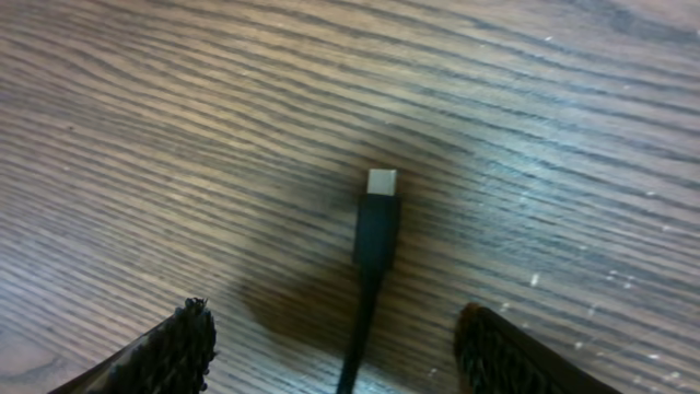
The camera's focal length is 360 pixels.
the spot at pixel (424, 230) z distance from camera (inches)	4.0
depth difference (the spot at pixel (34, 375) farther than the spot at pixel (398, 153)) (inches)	1.0
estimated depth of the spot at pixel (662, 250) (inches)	3.6
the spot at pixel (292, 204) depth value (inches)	4.3
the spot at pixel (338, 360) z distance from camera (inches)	4.2
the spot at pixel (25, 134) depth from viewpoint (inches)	5.2
